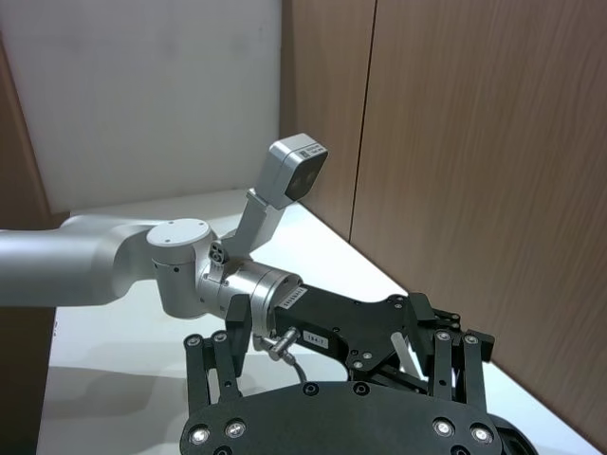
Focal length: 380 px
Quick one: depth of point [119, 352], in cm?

Around 44.8 cm.

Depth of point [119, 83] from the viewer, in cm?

Around 76.0 cm.

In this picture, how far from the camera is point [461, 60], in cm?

Around 44.8 cm.

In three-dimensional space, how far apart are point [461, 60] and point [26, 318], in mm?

Around 967 mm.

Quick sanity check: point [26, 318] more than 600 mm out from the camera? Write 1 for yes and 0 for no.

1

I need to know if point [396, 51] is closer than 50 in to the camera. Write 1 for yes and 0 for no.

1

